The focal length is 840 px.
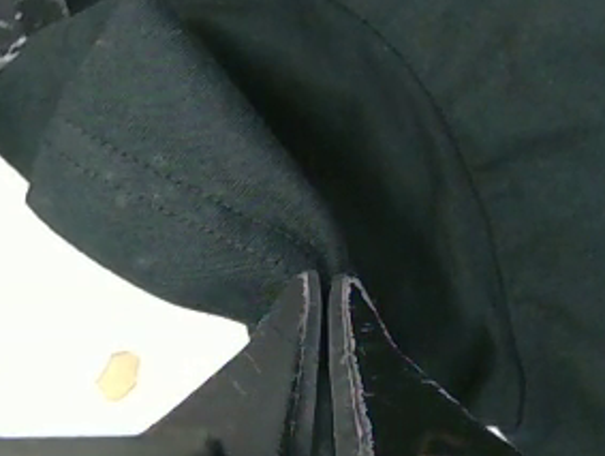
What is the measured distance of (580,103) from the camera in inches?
7.28

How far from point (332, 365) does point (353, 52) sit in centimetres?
11.0

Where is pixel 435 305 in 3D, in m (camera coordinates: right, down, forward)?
(0.031, 0.018, 0.196)

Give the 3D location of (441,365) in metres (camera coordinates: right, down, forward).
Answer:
(0.032, 0.032, 0.196)

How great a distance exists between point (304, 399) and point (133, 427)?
6.64 inches

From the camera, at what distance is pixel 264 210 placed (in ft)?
0.505

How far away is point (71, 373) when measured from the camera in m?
0.258

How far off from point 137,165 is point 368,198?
0.060m

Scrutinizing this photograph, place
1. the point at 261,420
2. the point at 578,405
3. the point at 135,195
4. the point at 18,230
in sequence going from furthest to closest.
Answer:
the point at 18,230
the point at 578,405
the point at 135,195
the point at 261,420

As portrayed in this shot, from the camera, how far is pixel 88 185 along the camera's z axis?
0.163m

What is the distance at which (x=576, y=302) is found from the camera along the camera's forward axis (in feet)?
0.628

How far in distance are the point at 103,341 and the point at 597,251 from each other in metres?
0.143

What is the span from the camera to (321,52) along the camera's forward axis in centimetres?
19.9

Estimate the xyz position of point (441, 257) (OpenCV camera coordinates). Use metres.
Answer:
(0.033, 0.007, 0.197)

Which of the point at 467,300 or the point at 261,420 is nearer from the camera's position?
the point at 261,420

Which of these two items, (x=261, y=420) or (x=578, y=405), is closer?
(x=261, y=420)

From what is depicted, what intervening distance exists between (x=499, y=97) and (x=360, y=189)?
39 mm

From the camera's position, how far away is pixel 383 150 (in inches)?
7.82

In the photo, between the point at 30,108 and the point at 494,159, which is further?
the point at 494,159

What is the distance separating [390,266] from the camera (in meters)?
0.197

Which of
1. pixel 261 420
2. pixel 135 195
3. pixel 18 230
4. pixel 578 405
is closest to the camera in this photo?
pixel 261 420

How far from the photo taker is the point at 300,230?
151mm

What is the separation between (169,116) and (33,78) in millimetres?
32
